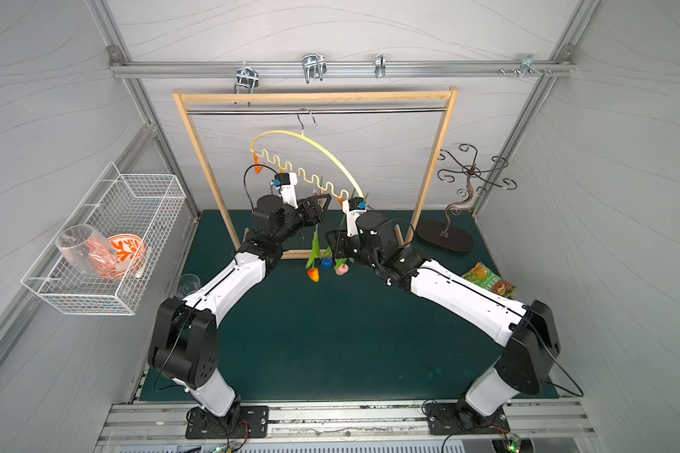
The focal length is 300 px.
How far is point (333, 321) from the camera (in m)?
0.92
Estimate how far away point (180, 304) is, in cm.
47.3
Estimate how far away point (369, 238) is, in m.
0.59
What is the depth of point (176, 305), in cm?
46.6
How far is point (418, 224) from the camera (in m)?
0.95
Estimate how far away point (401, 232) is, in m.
1.15
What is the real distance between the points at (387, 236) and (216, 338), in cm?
36.1
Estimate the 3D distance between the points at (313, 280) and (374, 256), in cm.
36.6
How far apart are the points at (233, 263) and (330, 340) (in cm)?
43.7
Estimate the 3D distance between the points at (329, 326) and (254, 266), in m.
0.41
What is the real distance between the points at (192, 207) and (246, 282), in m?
0.79
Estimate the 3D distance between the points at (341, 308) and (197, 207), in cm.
75.7
